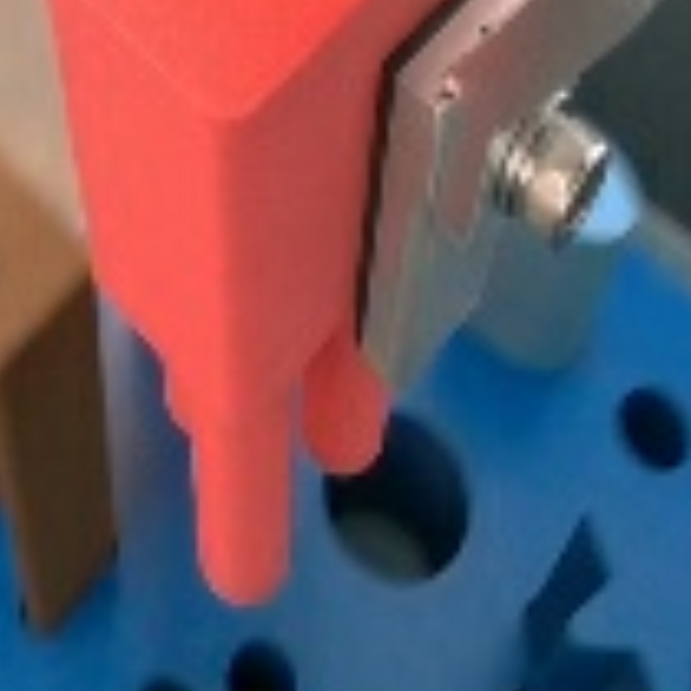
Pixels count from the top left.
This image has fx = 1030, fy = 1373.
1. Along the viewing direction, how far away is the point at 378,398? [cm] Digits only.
18.1
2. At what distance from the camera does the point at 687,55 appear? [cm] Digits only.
39.4
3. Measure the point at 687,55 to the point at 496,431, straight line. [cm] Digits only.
15.0
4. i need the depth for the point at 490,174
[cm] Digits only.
12.4
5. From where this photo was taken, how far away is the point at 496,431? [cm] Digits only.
31.4
